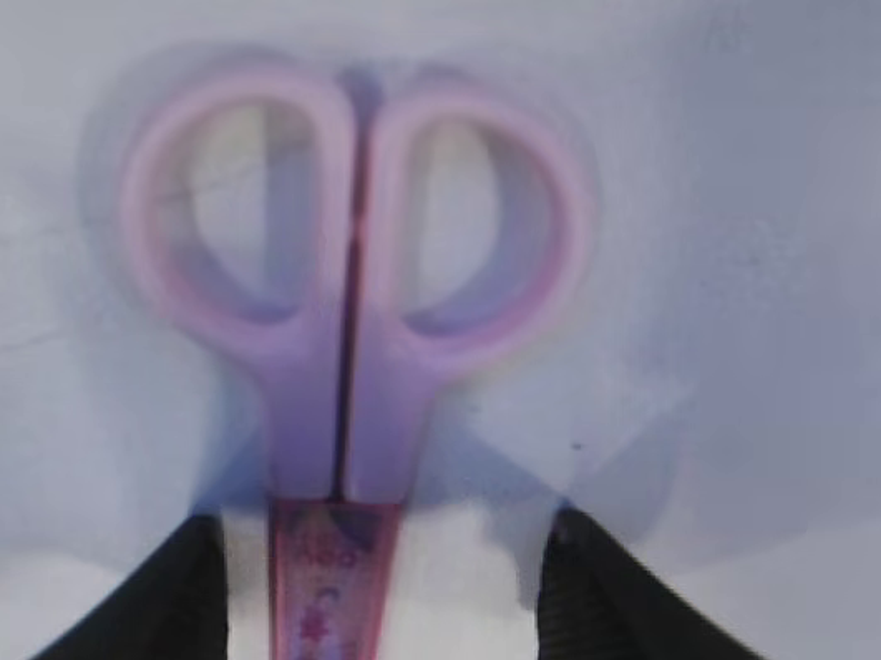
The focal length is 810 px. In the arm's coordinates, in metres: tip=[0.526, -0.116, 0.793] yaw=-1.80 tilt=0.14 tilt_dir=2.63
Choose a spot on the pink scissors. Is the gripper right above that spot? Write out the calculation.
Pink scissors: at (347, 415)
Where the gripper would land: (377, 537)
Gap right in the picture ≈ -0.004 m
Gap up in the picture ≈ 0.026 m
Picture right, in the arm's axes = (cos(yaw), sin(yaw)) = (cos(-1.80), sin(-1.80)) = (-0.227, -0.974)
Picture up, in the arm's axes = (-sin(yaw), cos(yaw)) = (0.974, -0.227)
Move = gap right × picture right + gap up × picture up = -0.004 × (-0.227, -0.974) + 0.026 × (0.974, -0.227) = (0.026, -0.002) m
Goal = tip + move = (0.526, -0.116) + (0.026, -0.002) = (0.552, -0.118) m
Length of the move = √(0.026² + (-0.002)²) = 0.026 m
Lined up (within 0.02 m)? 0.026 ≥ 0.02, so no
